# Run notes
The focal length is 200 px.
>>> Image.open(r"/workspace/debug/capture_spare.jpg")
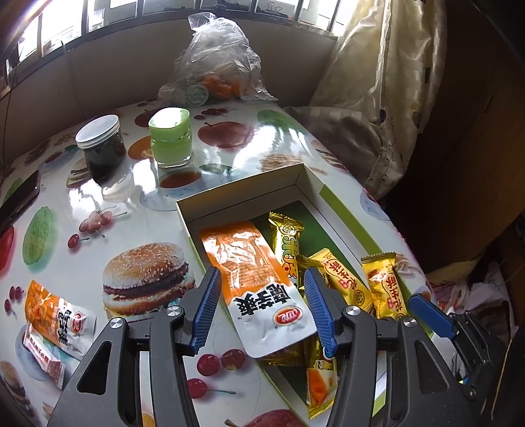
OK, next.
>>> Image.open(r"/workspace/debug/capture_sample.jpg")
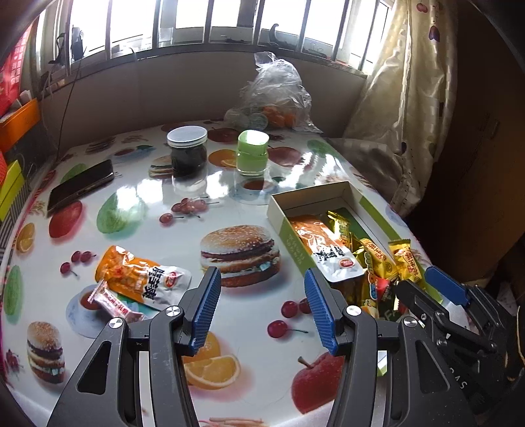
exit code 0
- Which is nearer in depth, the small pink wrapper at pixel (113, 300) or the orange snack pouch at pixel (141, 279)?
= small pink wrapper
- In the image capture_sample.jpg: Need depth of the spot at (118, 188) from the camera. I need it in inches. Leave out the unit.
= 11.0
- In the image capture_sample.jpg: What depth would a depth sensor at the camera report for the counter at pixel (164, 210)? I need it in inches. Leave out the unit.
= 10.3
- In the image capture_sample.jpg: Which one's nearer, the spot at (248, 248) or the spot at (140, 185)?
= spot at (248, 248)
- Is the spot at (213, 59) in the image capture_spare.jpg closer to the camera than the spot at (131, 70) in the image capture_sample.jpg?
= Yep
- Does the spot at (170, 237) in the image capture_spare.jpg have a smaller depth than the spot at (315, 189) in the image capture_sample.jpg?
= Yep
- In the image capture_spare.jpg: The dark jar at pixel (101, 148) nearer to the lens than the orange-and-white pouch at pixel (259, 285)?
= Nope
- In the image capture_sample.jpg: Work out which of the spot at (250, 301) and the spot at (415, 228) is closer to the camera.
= spot at (250, 301)
